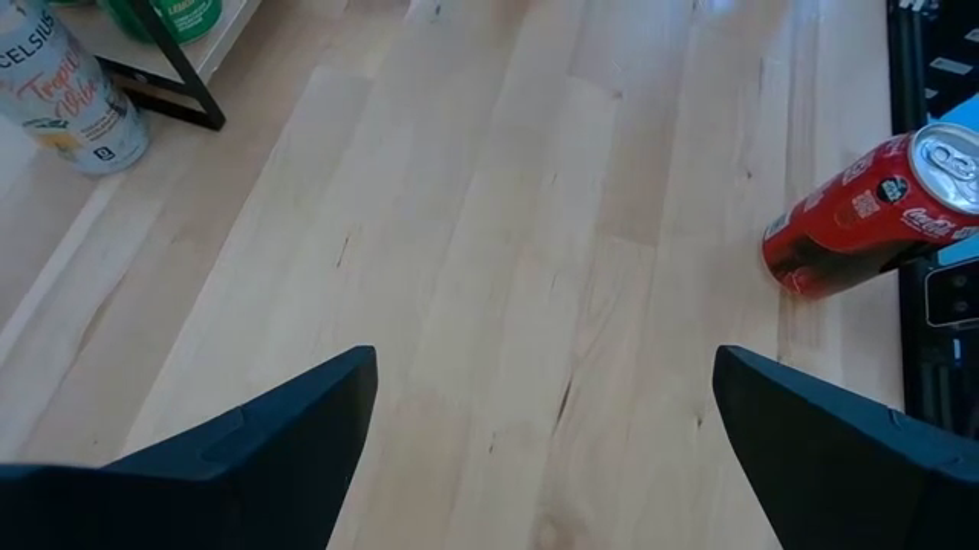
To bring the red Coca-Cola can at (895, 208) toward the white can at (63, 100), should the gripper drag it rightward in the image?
No.
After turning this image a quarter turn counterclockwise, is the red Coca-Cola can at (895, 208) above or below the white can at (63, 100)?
Above.
